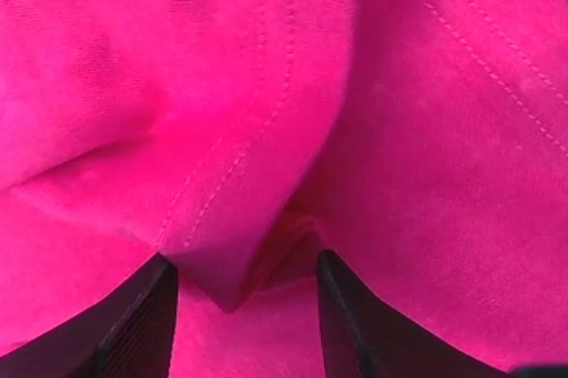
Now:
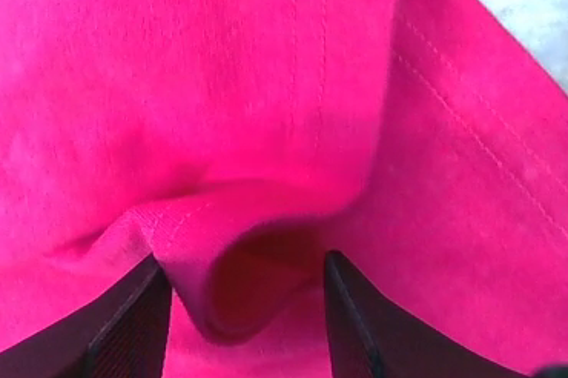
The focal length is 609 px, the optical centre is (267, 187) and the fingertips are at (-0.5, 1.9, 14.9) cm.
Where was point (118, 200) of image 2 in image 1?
[87, 122]
